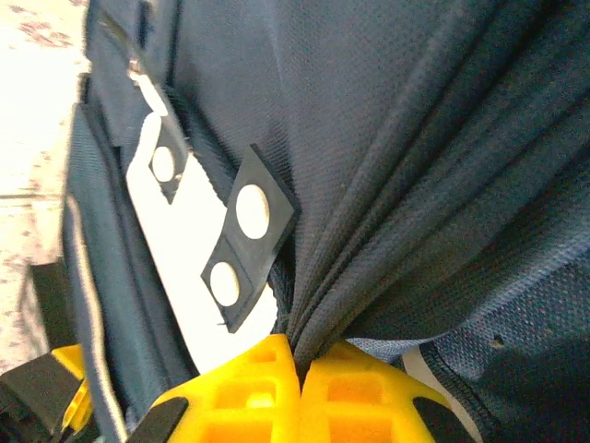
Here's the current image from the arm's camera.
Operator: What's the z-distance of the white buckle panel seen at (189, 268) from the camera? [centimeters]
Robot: roughly 14.3 centimeters
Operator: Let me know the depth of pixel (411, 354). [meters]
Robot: roughly 0.086 meters
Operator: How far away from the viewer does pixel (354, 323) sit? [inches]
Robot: roughly 3.2 inches
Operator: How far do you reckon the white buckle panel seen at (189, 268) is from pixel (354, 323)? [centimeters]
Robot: roughly 8.3 centimeters
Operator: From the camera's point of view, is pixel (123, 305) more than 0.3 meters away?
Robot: no
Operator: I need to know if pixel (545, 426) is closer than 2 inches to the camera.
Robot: no
